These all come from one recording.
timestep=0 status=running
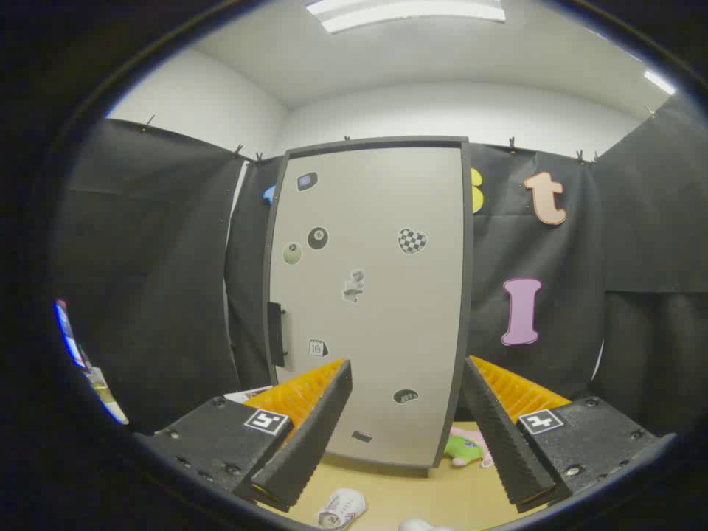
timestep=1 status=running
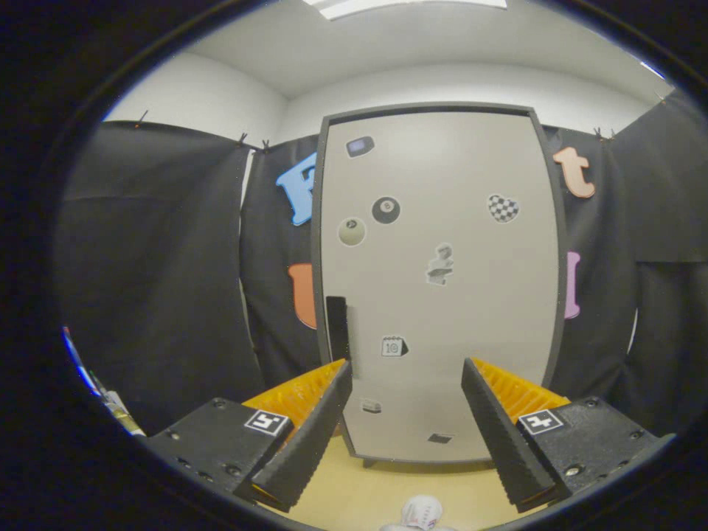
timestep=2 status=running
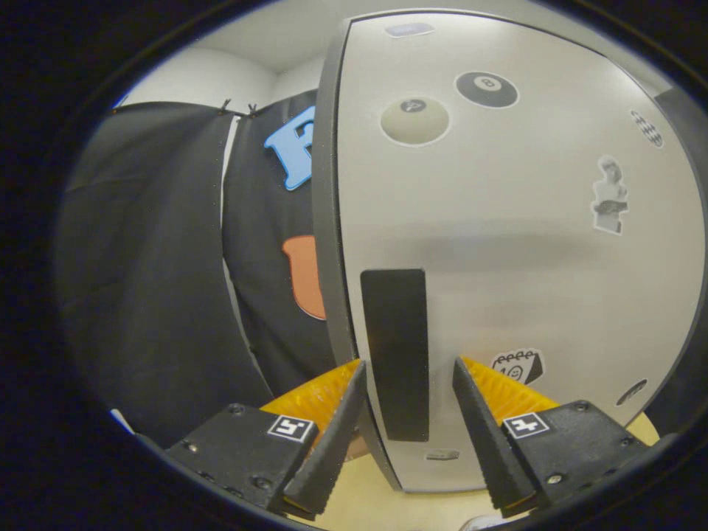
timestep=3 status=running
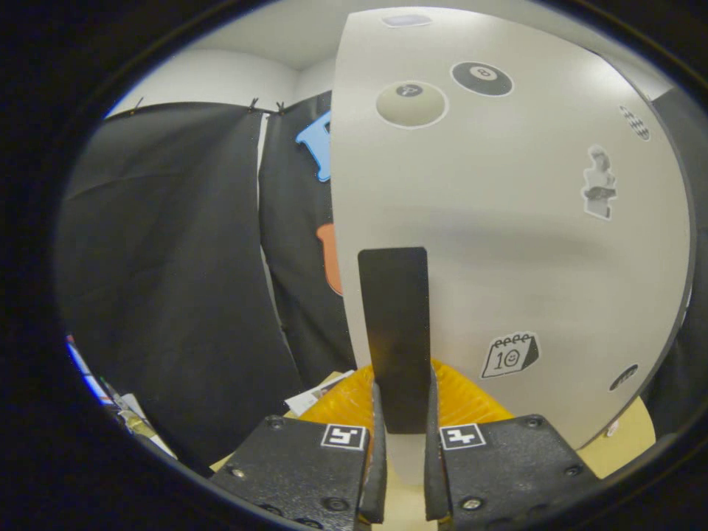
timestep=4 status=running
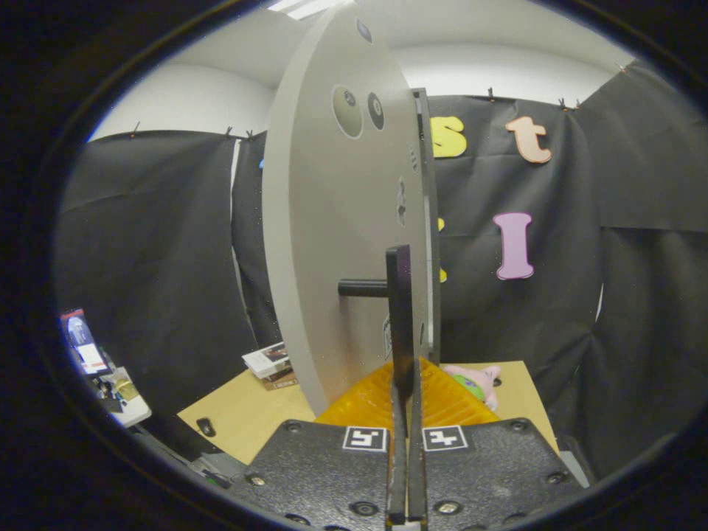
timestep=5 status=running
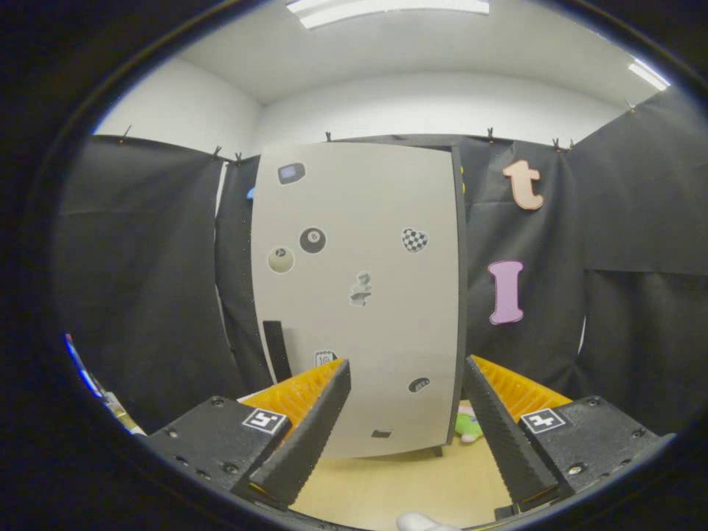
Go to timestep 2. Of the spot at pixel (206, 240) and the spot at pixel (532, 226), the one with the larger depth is the spot at pixel (206, 240).
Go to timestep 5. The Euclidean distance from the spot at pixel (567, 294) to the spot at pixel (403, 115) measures 135.6 cm.
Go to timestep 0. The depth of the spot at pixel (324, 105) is 143.9 cm.
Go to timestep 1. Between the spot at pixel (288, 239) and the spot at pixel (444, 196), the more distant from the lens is the spot at pixel (288, 239).
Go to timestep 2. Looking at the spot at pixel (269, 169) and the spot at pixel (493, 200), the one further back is the spot at pixel (269, 169).
